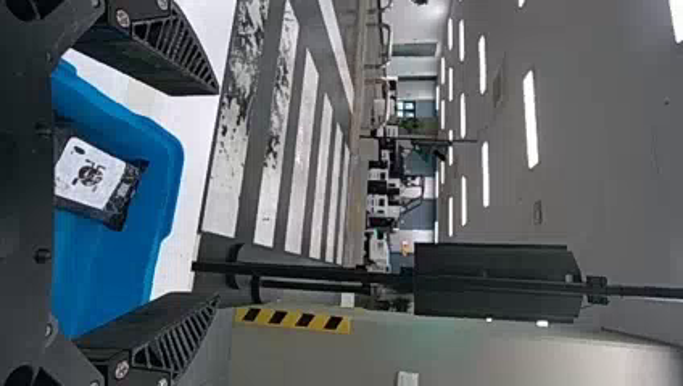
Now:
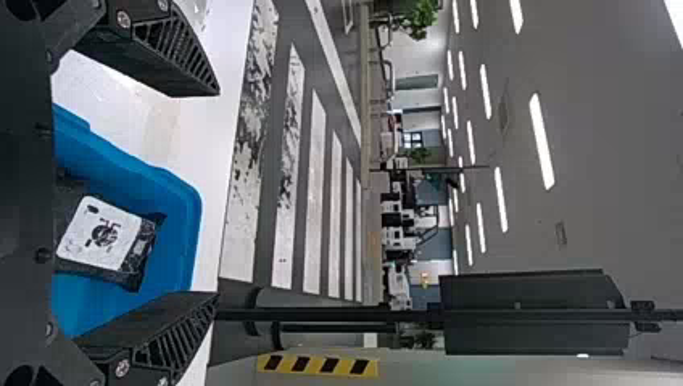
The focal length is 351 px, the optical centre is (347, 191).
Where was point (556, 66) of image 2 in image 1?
[554, 45]
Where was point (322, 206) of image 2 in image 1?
[309, 169]
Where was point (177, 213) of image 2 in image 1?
[162, 163]
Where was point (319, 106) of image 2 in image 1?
[312, 67]
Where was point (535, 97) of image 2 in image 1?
[530, 75]
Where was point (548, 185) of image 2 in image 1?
[532, 164]
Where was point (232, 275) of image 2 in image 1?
[215, 230]
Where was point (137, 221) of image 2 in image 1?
[121, 165]
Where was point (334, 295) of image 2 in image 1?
[315, 256]
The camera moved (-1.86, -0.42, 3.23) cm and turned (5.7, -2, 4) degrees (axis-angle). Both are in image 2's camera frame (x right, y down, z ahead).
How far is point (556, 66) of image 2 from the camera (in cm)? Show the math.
In image 1: (554, 45)
Lens distortion: small
With the camera's turn undone = (554, 45) rotated by (-5.7, 2, -4) degrees = (553, 68)
Parallax in x = 553 - 556 = -3 px, too small to triangulate
Depth by eye ~ 397.8 cm
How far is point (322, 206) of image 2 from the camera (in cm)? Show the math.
In image 1: (309, 169)
Lens distortion: small
With the camera's turn undone = (309, 169) rotated by (-5.7, 2, -4) degrees = (321, 206)
Parallax in x = 321 - 322 = -1 px, too small to triangulate
Depth by eye ~ 411.1 cm
